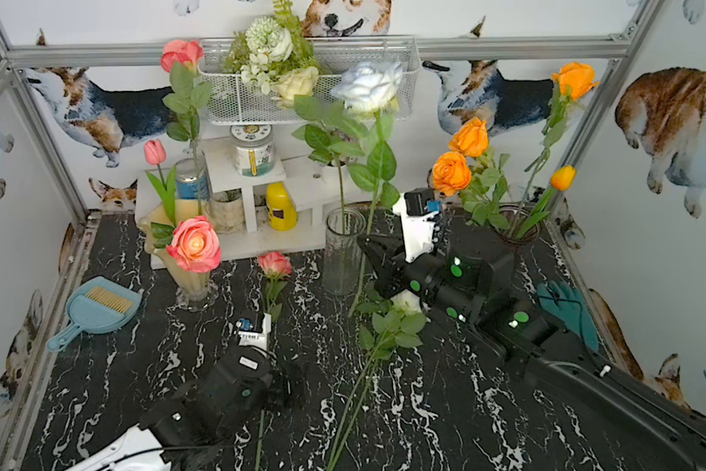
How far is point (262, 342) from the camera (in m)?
0.715
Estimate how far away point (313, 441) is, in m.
0.875
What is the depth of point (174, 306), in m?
1.065
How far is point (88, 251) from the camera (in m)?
1.180
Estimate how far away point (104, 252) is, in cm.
116.8
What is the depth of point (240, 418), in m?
0.635
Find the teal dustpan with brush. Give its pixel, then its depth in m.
(102, 304), 1.051 m
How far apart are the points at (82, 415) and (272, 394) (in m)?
0.422
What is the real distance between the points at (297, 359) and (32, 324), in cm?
57.3
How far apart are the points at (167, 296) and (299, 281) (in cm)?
29.2
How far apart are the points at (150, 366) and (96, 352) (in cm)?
11.6
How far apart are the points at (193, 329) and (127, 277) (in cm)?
22.0
